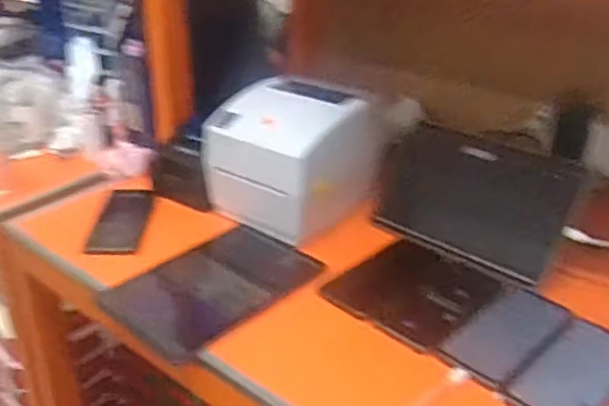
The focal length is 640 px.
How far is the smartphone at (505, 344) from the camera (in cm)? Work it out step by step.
Opposite edges: (470, 374), (546, 299)
Actual span parallel to the image plane ≈ 11.8 cm
Apparent span = √((546 − 470)² + (374 − 299)²) = 107 px
Depth = focal length × actual span / apparent span = 640 × 11.8 / 107 = 70.6 cm
